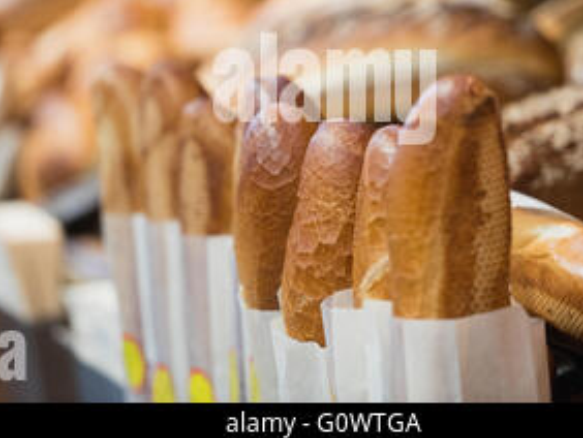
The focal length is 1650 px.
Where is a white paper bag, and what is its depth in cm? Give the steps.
Position in the image: (168, 313)
Opposite edges: (166, 222), (170, 401)
Size in pixels = √((170 − 166)² + (401 − 222)²) = 179 px
True size ≈ 14.1 cm
Distance from the camera = focal length × true size / size in pixels = 1650 × 14.1 / 179 = 130.0 cm
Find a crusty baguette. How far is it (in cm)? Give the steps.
Position in the image: (449, 207)
Opposite edges: (443, 317), (457, 75)
Size in pixels = √((457 − 443)² + (317 − 75)²) = 242 px
True size ≈ 14.6 cm
Distance from the camera = focal length × true size / size in pixels = 1650 × 14.6 / 242 = 99.5 cm
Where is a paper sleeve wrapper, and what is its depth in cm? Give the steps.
Position in the image: (435, 356)
Opposite edges: (327, 348), (546, 364)
Size in pixels = √((546 − 327)² + (364 − 348)²) = 220 px
True size ≈ 13.3 cm
Distance from the camera = focal length × true size / size in pixels = 1650 × 13.3 / 220 = 99.8 cm
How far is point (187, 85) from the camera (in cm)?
130.8
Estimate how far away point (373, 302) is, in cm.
102.5
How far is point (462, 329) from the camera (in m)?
0.988
